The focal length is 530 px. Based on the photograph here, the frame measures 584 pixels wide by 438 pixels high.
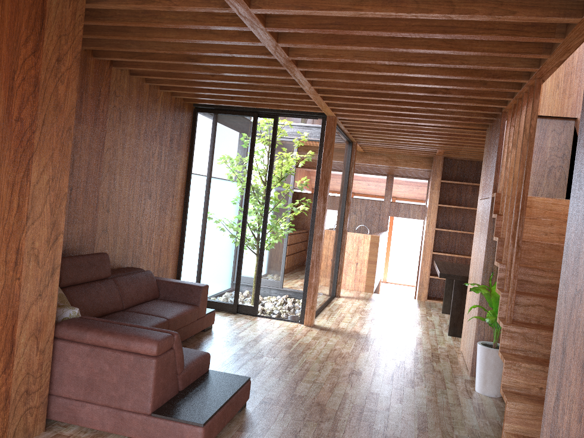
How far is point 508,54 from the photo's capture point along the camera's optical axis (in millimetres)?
2958

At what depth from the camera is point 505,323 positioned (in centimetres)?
339

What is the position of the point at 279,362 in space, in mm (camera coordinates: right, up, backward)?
(-106, -1189, -4367)

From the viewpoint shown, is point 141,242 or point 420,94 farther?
point 141,242

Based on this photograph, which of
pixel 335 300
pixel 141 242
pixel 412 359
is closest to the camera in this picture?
pixel 412 359

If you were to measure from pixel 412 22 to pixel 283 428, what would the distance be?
7.89ft

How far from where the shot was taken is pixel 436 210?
8.26 m

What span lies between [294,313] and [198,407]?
402 cm

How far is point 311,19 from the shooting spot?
2913 mm

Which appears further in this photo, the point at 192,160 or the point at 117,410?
the point at 192,160

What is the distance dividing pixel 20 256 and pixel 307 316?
370 cm

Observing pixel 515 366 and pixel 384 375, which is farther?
pixel 384 375

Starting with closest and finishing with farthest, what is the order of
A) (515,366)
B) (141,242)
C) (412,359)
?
(515,366)
(412,359)
(141,242)

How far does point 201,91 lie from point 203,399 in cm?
317

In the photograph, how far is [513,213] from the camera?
3619mm

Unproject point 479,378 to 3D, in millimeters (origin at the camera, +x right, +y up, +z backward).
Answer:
(1469, -1254, -4130)

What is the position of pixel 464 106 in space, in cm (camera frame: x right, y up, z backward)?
(151, 99, -460)

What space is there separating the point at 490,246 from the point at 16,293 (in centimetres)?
363

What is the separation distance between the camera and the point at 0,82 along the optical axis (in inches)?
87.6

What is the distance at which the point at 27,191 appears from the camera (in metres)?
2.45

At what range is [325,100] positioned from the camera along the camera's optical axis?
4.88 m

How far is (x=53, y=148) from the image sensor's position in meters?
2.60

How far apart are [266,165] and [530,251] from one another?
302cm
